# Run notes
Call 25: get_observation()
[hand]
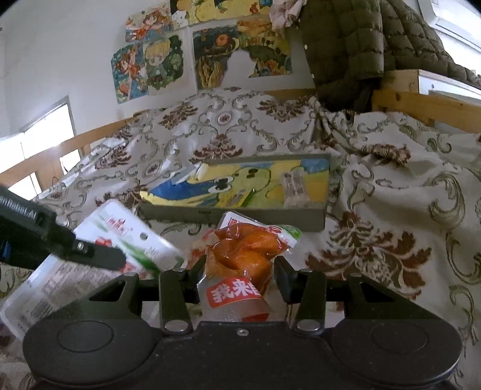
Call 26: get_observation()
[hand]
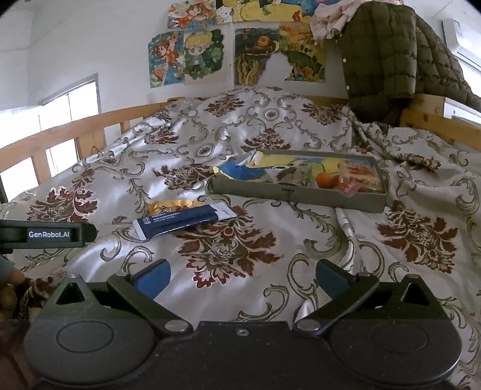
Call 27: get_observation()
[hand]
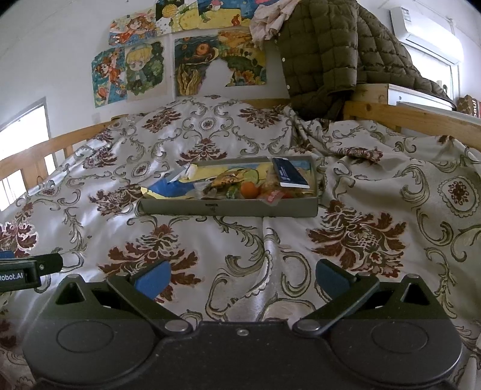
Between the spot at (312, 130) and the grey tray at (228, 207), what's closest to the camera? grey tray at (228, 207)
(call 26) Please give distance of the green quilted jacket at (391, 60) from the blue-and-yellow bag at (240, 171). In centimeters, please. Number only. 73.4
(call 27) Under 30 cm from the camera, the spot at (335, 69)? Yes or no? no
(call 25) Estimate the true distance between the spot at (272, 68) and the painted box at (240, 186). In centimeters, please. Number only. 92.6
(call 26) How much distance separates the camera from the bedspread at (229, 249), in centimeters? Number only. 31.6
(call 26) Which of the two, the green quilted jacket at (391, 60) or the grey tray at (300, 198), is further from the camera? green quilted jacket
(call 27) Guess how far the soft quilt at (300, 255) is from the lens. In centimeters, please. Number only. 28.0
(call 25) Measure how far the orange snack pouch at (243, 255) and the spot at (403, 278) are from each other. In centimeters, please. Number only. 19.3
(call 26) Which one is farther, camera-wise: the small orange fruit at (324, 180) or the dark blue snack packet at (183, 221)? small orange fruit
